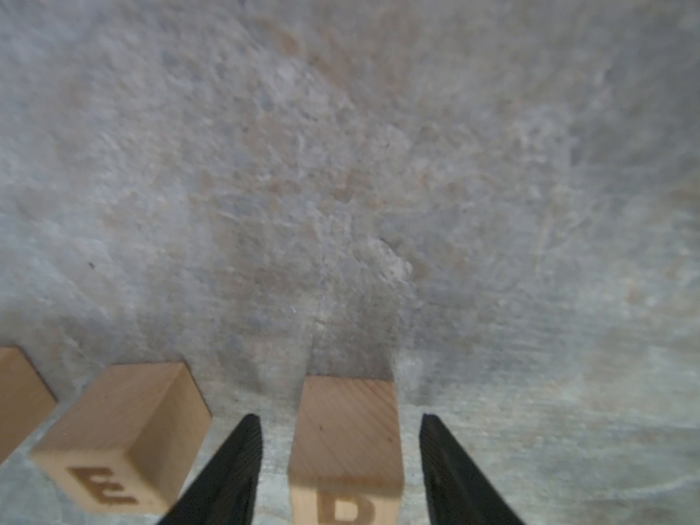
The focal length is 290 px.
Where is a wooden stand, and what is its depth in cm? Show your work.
Position in the image: (345, 463)
Edges: (292, 450), (400, 450)
Size in the image = 400 - 292 = 108 px
Real size ≈ 2.9 cm
Distance = focal length × real size / size in the image = 290 × 2.9 / 108 = 7.8 cm
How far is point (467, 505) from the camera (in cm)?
6.0
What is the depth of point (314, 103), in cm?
6.2
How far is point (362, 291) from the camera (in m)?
0.082
